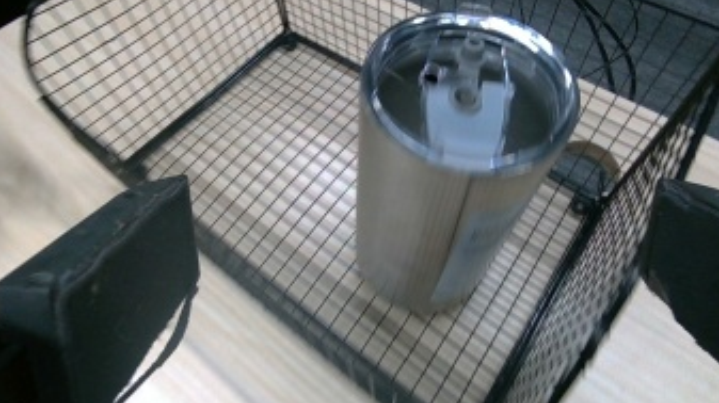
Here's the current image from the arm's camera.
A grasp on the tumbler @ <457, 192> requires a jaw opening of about 3.4 in.
